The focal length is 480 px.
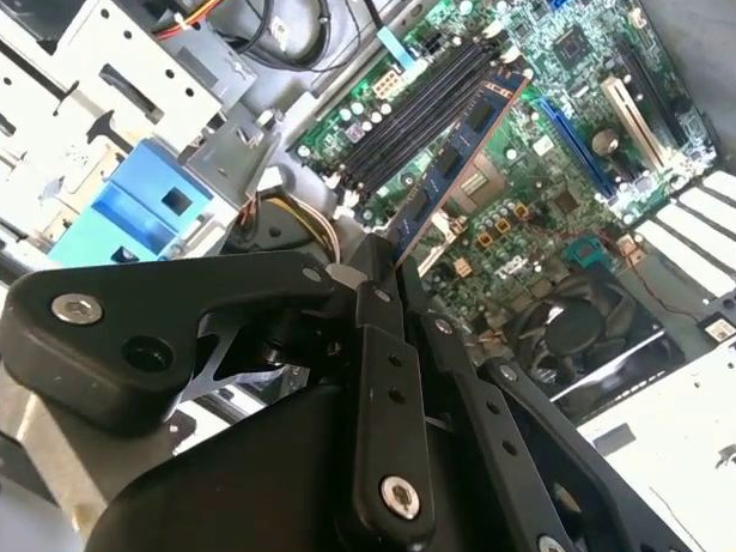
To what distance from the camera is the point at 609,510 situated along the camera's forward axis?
0.081 m

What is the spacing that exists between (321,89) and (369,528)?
1.108 ft

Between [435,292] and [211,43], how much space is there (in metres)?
0.264

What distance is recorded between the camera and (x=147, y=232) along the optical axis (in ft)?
0.755

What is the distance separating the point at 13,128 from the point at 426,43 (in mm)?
246

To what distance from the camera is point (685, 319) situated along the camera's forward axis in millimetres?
302

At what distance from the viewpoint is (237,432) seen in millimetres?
69

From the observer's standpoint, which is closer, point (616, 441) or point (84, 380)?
point (84, 380)

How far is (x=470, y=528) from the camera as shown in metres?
0.069

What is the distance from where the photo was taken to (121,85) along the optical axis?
20.0cm

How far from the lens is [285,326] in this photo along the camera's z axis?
0.335 ft

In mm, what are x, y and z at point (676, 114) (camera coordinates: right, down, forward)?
(232, -122, 353)

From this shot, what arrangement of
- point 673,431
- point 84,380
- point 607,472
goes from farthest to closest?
1. point 673,431
2. point 607,472
3. point 84,380

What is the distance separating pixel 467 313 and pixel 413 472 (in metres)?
0.381

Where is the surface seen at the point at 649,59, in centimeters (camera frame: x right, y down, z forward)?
(20.1, -15.5, 33.5)

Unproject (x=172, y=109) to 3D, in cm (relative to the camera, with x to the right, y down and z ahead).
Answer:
(-8.5, -7.2, 20.5)

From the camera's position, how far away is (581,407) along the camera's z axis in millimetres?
310

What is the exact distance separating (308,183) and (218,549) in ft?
1.137

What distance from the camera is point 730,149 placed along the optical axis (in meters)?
0.360

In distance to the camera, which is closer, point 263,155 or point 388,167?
point 263,155

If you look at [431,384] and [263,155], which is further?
[263,155]

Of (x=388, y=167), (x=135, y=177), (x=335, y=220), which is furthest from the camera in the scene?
(x=335, y=220)

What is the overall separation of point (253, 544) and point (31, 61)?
8.72 inches
